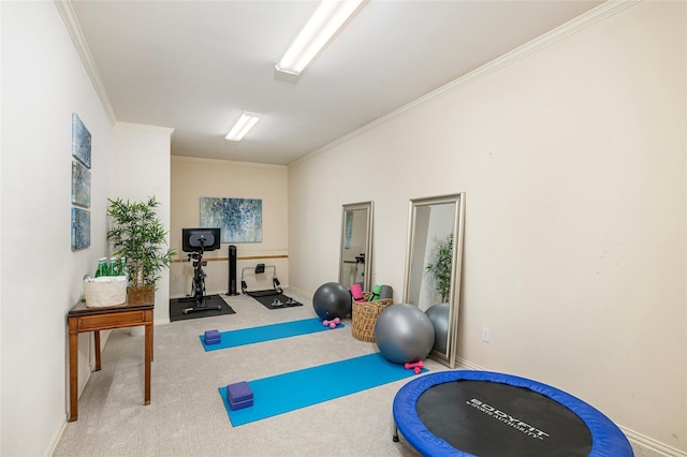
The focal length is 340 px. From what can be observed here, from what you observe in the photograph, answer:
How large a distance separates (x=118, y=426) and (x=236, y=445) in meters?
0.88

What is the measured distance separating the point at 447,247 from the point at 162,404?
2.84 meters

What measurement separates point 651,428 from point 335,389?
2089mm

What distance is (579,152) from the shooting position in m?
2.46

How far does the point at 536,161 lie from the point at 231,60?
271 cm

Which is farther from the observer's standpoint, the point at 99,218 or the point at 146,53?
the point at 99,218

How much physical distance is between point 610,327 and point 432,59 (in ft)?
8.07

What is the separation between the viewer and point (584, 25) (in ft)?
7.93

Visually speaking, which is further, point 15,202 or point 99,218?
point 99,218

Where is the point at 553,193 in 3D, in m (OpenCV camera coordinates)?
(1.60, -0.27, 2.62)

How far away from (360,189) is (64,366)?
3.79m

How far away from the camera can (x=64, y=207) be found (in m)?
2.32

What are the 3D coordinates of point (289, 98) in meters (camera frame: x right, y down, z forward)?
(-0.61, -1.46, 3.86)

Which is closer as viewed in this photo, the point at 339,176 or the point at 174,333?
the point at 174,333

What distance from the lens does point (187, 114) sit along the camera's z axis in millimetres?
4359

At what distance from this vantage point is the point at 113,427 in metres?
2.31

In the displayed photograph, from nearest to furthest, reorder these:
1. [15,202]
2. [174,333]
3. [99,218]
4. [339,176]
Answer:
1. [15,202]
2. [99,218]
3. [174,333]
4. [339,176]

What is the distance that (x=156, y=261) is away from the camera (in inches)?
170

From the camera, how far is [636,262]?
2172mm

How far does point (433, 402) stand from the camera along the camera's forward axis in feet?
7.02

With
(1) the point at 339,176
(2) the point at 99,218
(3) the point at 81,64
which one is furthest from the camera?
(1) the point at 339,176

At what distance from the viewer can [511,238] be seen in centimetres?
292

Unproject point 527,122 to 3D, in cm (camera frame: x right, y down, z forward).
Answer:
(150, -86, 281)
